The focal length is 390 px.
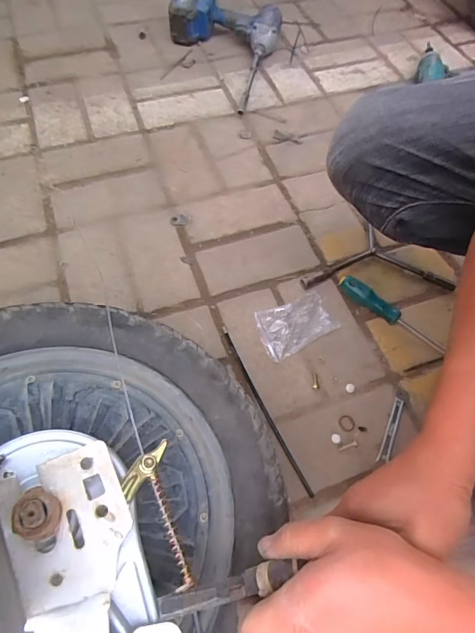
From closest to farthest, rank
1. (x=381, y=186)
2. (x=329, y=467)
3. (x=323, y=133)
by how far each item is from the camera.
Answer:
(x=381, y=186) → (x=329, y=467) → (x=323, y=133)

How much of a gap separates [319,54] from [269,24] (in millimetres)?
132

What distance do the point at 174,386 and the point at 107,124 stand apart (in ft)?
2.026

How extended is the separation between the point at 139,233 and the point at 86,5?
688 millimetres

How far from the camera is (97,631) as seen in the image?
20.7cm

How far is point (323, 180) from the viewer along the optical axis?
27.79 inches

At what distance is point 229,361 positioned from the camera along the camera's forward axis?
0.541 m

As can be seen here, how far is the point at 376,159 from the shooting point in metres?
0.397

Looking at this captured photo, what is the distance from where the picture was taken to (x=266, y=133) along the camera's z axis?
0.759 metres

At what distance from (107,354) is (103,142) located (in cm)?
54.0

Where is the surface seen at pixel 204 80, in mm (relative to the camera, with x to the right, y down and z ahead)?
(-68, -491, 813)

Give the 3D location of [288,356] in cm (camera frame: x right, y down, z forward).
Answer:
(7.1, 5.6, 54.4)

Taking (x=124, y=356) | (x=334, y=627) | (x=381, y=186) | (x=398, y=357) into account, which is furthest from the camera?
(x=398, y=357)

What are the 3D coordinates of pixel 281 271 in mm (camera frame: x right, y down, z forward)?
(69, -72, 617)

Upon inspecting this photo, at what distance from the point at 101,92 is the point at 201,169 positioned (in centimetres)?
29.3

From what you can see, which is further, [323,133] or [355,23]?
[355,23]

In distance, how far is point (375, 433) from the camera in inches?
19.63

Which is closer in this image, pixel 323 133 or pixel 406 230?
pixel 406 230

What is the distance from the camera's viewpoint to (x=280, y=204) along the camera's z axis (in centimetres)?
68.2

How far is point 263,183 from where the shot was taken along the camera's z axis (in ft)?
2.304

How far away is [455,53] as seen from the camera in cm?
91.6

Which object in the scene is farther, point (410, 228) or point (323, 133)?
point (323, 133)

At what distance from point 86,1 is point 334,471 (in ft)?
3.774
